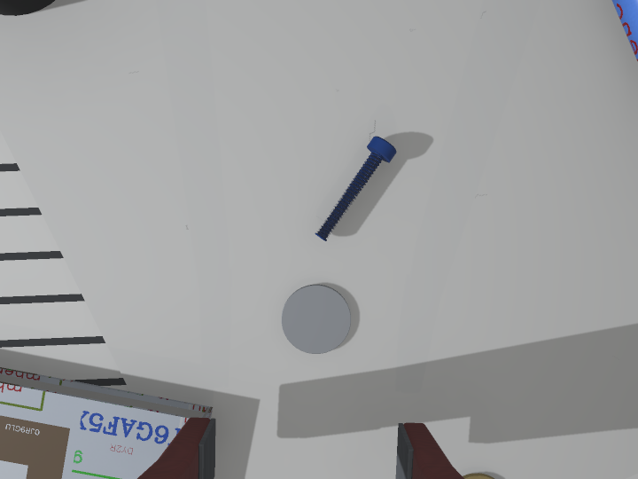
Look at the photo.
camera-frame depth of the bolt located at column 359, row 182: 0.147 m
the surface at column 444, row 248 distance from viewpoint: 0.155 m
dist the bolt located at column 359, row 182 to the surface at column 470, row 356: 0.075 m
